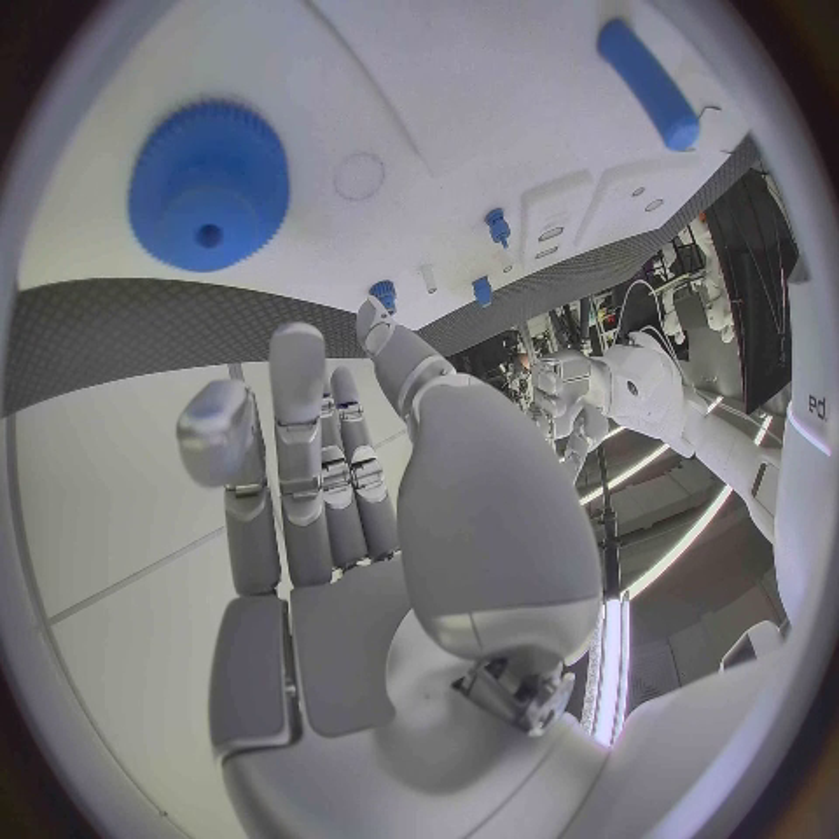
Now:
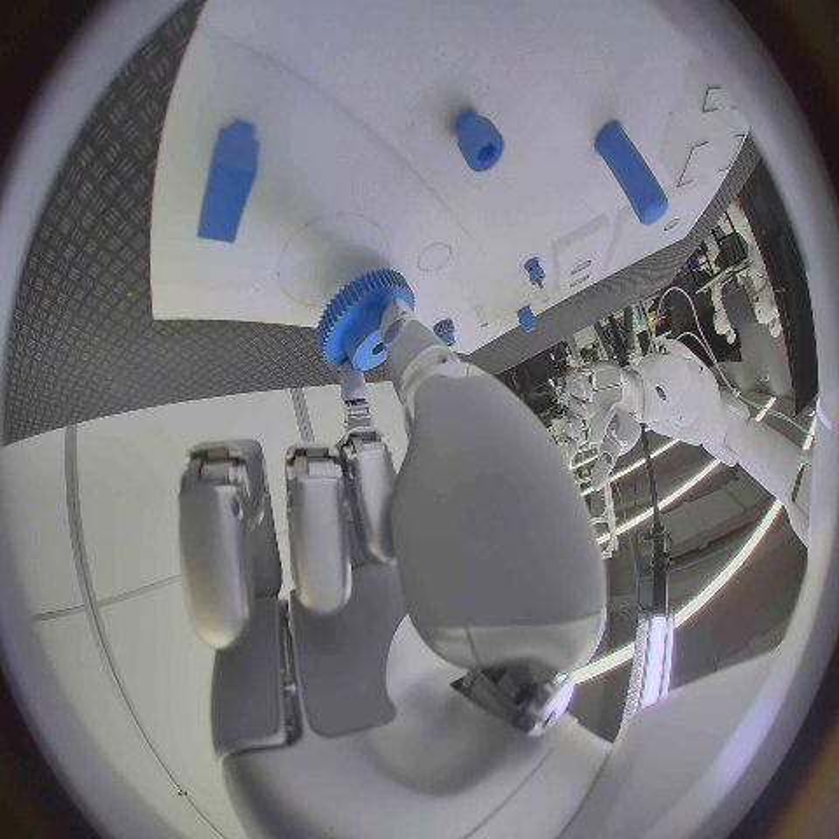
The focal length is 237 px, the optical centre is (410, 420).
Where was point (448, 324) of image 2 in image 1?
[387, 286]
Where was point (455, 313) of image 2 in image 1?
[395, 273]
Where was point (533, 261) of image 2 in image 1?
[497, 212]
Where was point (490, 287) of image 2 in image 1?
[441, 241]
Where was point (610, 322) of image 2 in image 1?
[566, 312]
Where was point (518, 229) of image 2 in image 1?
[481, 158]
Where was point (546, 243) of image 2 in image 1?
[515, 191]
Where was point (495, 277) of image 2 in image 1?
[448, 227]
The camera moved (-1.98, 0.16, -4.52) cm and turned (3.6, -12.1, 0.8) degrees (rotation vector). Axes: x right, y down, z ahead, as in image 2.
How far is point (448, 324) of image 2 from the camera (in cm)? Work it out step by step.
In image 1: (387, 286)
Lens distortion: too large to triangulate
Estimated depth ≈ 23.3 cm
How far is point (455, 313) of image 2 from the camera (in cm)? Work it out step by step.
In image 1: (395, 273)
Lens distortion: too large to triangulate
Estimated depth ≈ 22.9 cm
